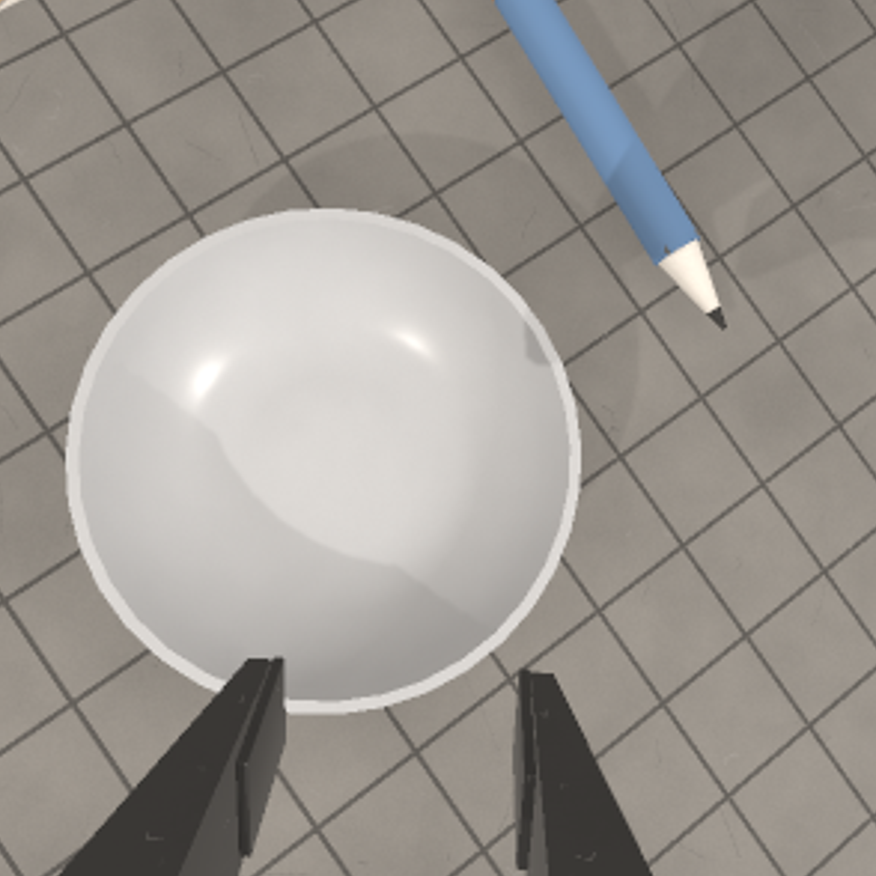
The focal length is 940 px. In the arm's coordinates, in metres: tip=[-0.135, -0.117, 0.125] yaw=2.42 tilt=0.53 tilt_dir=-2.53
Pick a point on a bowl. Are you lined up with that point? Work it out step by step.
Bowl: at (323, 457)
Where the gripper would land: (374, 649)
Gap right in the image ≈ -0.017 m
Gap up in the image ≈ 0.051 m
Image right, in the arm's axes = (cos(yaw), sin(yaw)) = (cos(2.42), sin(2.42)) = (-0.751, 0.661)
Image up, in the arm's axes = (-sin(yaw), cos(yaw)) = (-0.661, -0.751)
Move = gap right × image right + gap up × image up = -0.017 × (-0.751, 0.661) + 0.051 × (-0.661, -0.751) = (-0.021, -0.050) m
Goal = tip + move = (-0.135, -0.117) + (-0.021, -0.050) = (-0.156, -0.167) m
Length of the move = √((-0.021)² + (-0.050)²) = 0.054 m
Lined up (within 0.02 m)? 0.054 ≥ 0.02, so no
